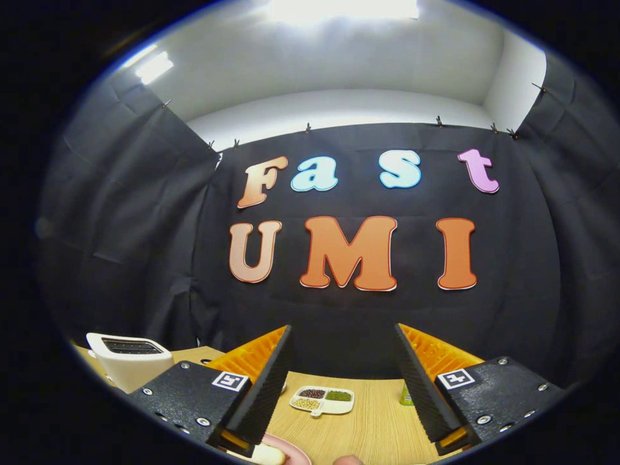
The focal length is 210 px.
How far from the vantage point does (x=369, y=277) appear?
734 millimetres

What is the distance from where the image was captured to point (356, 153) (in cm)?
98.8

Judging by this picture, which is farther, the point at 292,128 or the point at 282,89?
the point at 282,89

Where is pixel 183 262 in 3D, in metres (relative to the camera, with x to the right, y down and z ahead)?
(-0.743, 0.184, 1.060)

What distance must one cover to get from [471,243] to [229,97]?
2.57 metres

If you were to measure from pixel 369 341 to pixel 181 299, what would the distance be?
100.7 cm

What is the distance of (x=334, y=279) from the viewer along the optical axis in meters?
0.79

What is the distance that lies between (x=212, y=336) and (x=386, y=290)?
0.99 meters

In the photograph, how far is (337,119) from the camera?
4.507 feet

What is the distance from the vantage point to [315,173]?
1.02 meters

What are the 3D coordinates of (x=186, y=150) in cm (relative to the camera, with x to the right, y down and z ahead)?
(-83.8, -61.4, 112.2)

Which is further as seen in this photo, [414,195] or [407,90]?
[407,90]

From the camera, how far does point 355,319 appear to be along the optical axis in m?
0.70

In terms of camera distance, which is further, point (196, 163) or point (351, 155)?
point (196, 163)

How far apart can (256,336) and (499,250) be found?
44.51 inches

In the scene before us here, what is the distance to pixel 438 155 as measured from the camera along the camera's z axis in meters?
0.82

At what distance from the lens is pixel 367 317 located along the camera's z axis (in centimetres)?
68.7
